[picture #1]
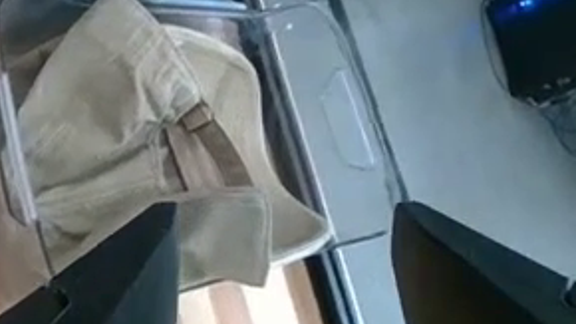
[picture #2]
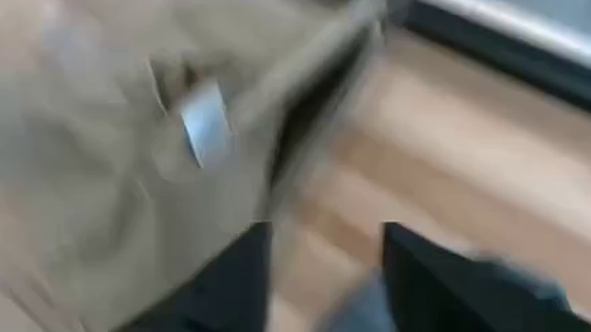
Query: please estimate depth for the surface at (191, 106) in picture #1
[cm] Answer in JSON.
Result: {"value_cm": 41}
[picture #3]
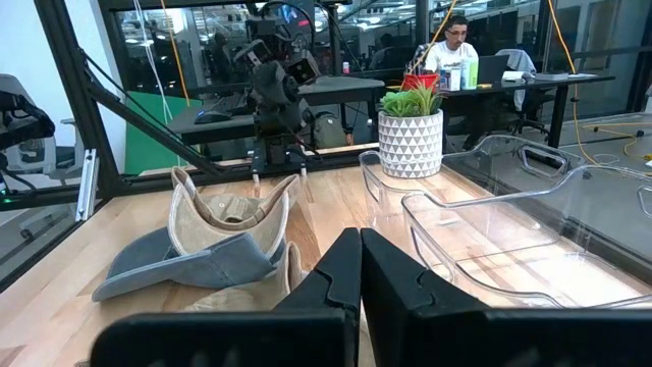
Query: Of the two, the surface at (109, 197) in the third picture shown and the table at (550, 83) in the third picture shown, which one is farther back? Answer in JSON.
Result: {"value": "table at (550, 83) in the third picture shown"}
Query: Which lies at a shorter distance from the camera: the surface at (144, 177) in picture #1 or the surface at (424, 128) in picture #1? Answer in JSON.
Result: {"value": "surface at (144, 177) in picture #1"}
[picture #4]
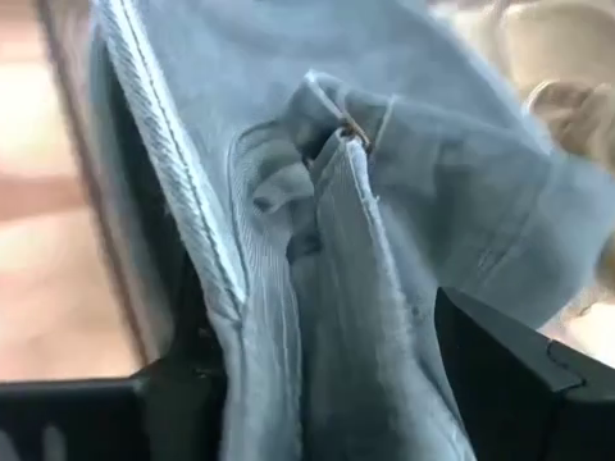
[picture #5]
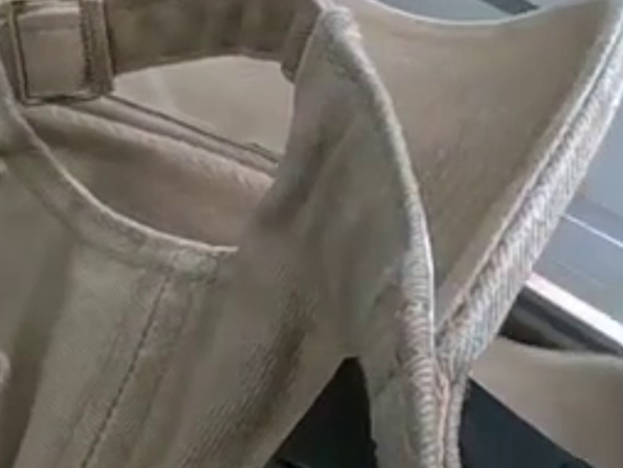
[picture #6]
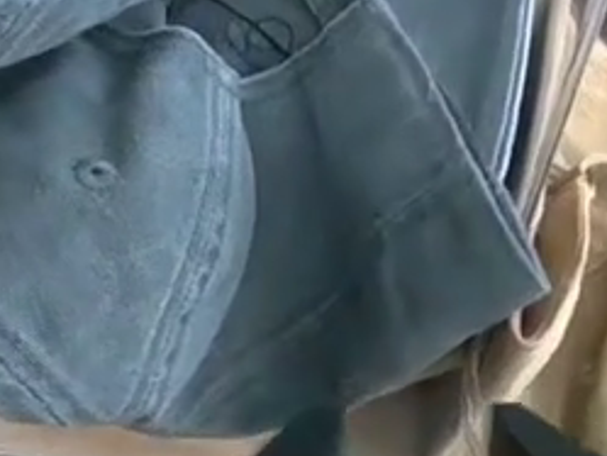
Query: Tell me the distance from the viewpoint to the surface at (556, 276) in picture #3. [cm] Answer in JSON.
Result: {"value_cm": 36}
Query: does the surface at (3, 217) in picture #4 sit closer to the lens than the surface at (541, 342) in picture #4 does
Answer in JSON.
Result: {"value": false}
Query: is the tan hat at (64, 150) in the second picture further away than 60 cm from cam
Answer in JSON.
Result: {"value": false}
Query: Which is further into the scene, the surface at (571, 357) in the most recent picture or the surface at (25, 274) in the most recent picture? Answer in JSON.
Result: {"value": "surface at (571, 357) in the most recent picture"}
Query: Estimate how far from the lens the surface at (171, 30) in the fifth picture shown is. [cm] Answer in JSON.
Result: {"value_cm": 16}
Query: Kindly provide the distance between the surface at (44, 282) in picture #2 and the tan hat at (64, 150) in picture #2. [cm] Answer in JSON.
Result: {"value_cm": 9}
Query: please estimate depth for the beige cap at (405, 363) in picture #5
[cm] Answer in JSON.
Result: {"value_cm": 9}
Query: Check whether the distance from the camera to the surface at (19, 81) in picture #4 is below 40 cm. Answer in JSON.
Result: {"value": true}
